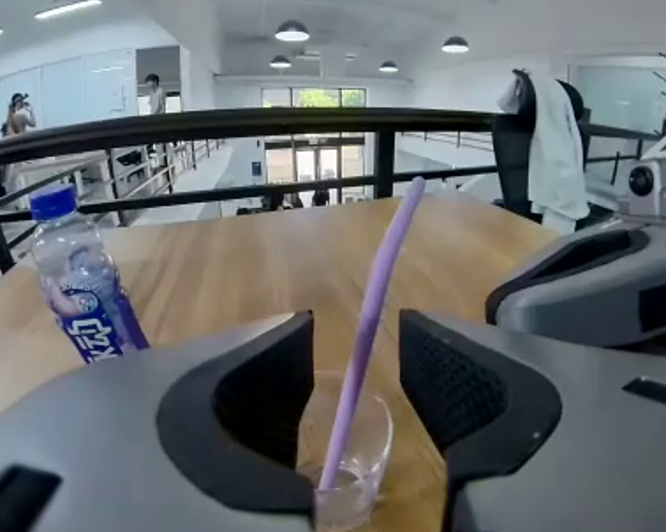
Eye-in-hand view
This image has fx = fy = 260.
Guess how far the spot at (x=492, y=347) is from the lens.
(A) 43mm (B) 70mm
B
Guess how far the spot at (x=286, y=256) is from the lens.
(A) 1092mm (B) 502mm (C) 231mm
B
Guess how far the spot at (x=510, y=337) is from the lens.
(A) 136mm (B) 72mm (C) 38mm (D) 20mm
B
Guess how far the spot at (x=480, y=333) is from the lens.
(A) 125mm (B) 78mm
B
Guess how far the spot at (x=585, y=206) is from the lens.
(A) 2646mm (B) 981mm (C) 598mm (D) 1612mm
C
